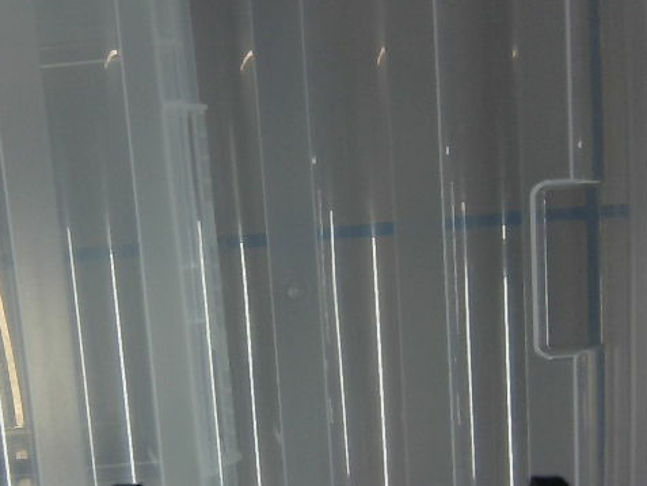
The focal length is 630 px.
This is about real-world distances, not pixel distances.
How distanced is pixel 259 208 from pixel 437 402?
207mm

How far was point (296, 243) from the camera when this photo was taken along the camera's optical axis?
1.571 feet

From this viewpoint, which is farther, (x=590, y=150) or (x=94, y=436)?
(x=590, y=150)

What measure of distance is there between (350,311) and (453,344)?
3.37 inches

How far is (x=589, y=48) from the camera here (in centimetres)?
49.1

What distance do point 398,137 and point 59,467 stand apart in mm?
358

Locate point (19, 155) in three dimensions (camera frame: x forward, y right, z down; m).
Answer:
(0.446, -0.219, -0.063)

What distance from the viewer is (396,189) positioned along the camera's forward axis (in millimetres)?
484

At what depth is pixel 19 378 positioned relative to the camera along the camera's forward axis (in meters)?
0.456

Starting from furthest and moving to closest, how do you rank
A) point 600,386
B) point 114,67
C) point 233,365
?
point 600,386, point 233,365, point 114,67

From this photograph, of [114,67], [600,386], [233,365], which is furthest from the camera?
[600,386]

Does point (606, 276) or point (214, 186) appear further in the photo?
point (606, 276)

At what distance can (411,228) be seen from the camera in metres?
0.488

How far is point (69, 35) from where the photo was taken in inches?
17.46

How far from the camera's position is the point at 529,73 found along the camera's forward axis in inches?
19.21

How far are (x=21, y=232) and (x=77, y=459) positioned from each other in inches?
6.94

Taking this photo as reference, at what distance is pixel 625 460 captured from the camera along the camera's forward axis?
0.520m

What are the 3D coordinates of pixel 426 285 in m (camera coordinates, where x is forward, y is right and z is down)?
(0.492, 0.079, 0.033)

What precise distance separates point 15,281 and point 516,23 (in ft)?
1.367

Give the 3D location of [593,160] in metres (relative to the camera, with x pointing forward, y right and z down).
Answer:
(0.498, 0.206, -0.062)

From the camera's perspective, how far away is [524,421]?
0.509 m

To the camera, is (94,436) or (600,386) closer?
(94,436)

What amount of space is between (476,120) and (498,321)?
0.155 m
